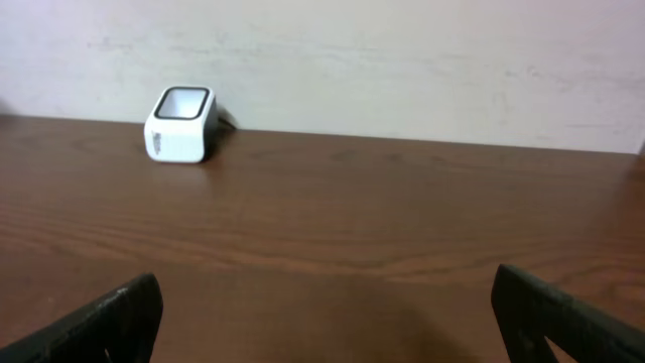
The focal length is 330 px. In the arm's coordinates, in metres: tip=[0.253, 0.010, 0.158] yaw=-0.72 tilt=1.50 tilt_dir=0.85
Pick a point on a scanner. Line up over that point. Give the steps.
Scanner: pixel (181, 123)
Going straight down, the gripper lands: below the image
Gap right in the image ≈ -0.203 m
Gap up in the image ≈ 0.387 m
Image right, in the arm's axes = (cos(yaw), sin(yaw)) = (cos(-0.72), sin(-0.72)) = (0.752, -0.659)
Image up, in the arm's axes = (-sin(yaw), cos(yaw)) = (0.659, 0.752)
Move = gap right × image right + gap up × image up = -0.203 × (0.752, -0.659) + 0.387 × (0.659, 0.752) = (0.102, 0.425) m
Goal = tip + move = (0.253, 0.010) + (0.102, 0.425) = (0.355, 0.435) m
Length of the move = √(0.102² + 0.425²) = 0.437 m
Already lined up (within 0.02 m)? 0.437 ≥ 0.02, so no
